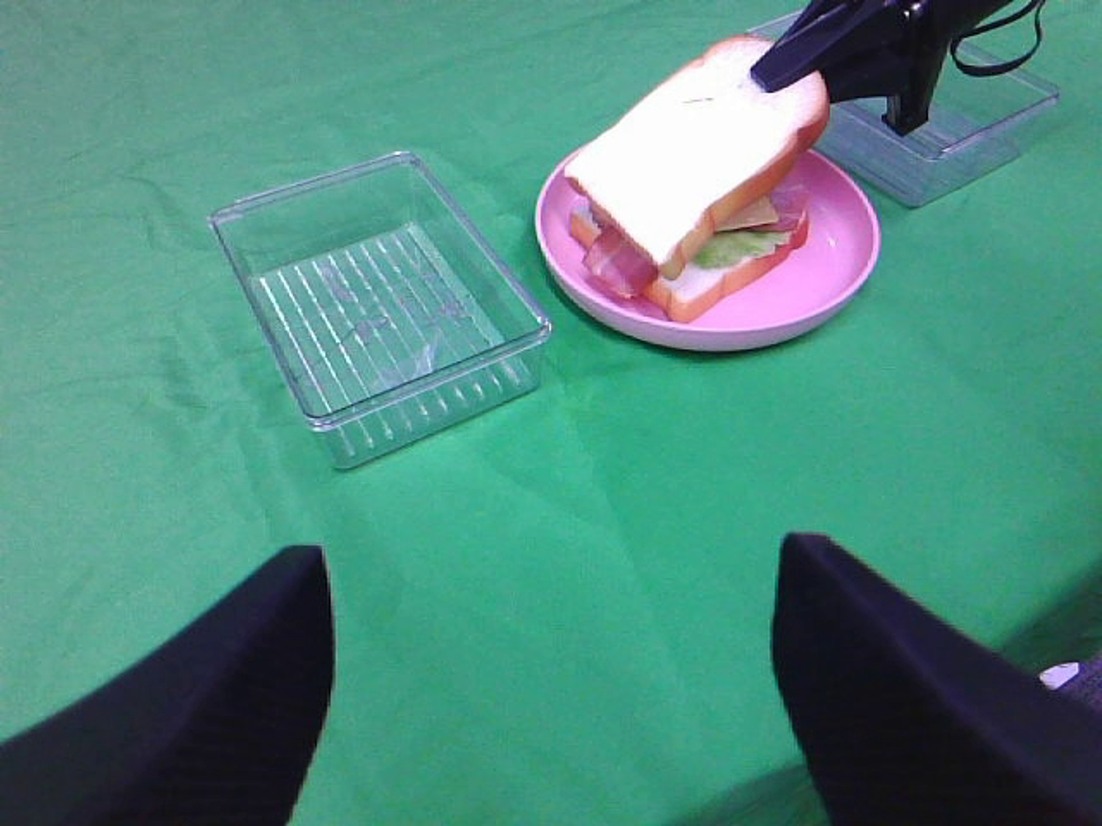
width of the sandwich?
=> approximately 6.5 inches
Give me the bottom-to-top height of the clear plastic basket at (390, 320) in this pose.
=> approximately 1.9 inches
